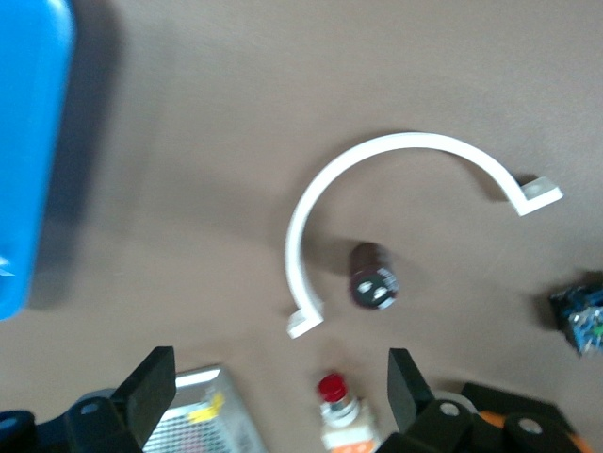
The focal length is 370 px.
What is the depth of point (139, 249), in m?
0.283
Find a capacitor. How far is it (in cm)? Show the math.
Location: (373, 282)
Edge pixels: (350, 276), (395, 276)
Size in pixels = 395 - 350 = 45 px
Real size ≈ 2.7 cm
Depth = focal length · real size / size in pixels = 370 · 2.7 / 45 = 22.2 cm
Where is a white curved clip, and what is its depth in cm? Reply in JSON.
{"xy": [529, 197], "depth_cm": 21.6}
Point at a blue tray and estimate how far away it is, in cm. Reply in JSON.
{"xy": [42, 71], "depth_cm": 21.4}
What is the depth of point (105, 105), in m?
0.249
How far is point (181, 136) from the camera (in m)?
0.252
